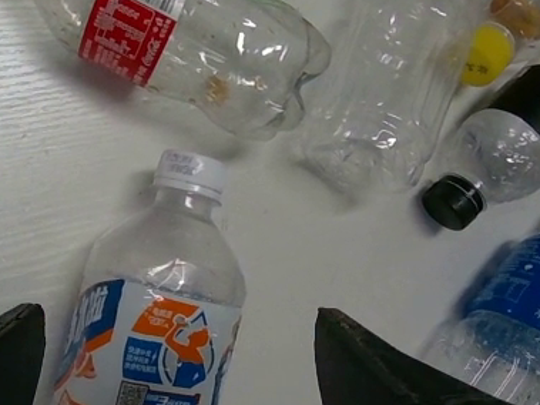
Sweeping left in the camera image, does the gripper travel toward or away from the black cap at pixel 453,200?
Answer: away from
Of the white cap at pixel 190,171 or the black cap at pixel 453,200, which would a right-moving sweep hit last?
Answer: the black cap
